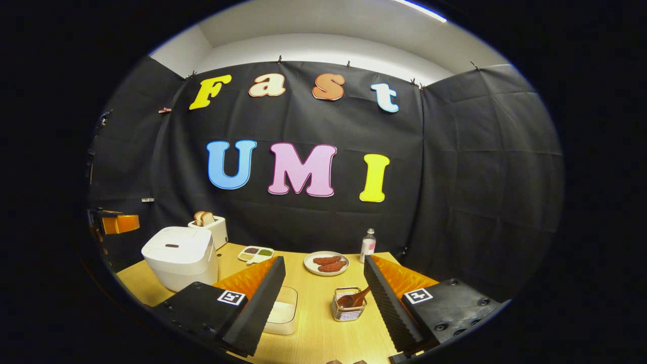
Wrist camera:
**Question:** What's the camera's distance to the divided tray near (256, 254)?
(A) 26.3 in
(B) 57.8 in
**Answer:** A

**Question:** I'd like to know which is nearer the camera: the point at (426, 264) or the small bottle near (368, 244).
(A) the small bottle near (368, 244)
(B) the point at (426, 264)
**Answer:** A

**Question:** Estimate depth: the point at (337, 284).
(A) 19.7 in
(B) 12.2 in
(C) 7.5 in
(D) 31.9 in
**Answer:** A

